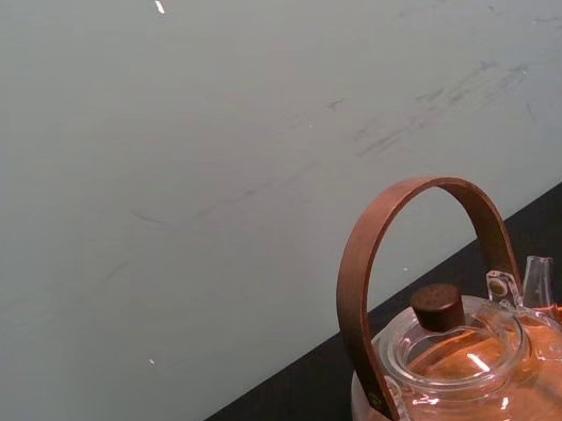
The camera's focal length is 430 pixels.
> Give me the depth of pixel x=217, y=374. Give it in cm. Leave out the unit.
42.7
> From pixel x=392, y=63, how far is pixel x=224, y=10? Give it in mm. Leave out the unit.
172
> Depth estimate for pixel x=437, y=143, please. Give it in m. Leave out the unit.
0.448
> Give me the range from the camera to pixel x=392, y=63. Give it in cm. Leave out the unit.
41.6
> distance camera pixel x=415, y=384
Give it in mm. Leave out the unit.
212
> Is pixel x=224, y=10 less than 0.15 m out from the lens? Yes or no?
No.
